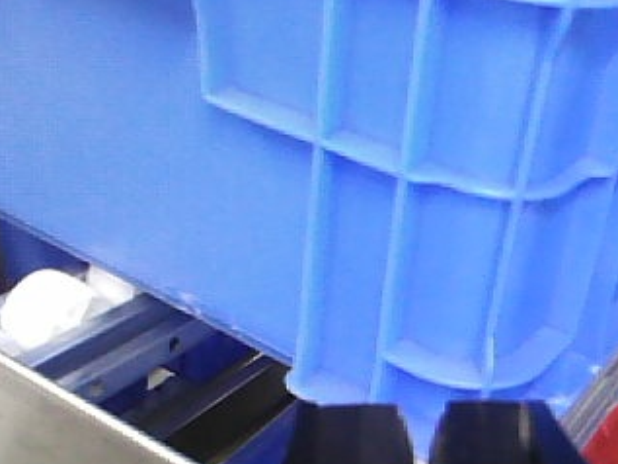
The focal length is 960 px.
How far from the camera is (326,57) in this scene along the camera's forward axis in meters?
0.241

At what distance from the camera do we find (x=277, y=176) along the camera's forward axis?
0.273 m

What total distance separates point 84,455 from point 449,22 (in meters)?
0.157

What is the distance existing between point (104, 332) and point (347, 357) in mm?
140

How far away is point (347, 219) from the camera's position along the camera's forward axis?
0.854 feet

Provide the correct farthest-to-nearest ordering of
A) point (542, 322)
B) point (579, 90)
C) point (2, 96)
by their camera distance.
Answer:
point (2, 96)
point (542, 322)
point (579, 90)

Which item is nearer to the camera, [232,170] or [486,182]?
[486,182]

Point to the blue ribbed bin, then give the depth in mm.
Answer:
(363,69), 241 mm

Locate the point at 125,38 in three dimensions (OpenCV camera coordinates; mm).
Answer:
(-54, -57, 294)

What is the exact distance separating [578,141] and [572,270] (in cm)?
4.3

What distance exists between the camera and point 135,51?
29.3cm

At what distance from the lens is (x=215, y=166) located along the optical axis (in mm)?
288

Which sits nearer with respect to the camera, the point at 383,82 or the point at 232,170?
the point at 383,82

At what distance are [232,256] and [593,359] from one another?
0.381 ft

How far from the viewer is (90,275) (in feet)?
1.342

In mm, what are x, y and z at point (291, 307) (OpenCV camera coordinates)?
(-5, 22, 289)

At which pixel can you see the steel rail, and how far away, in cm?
[12,422], 28.1 cm

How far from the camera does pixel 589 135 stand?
0.245 metres

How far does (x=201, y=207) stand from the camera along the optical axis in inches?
11.72
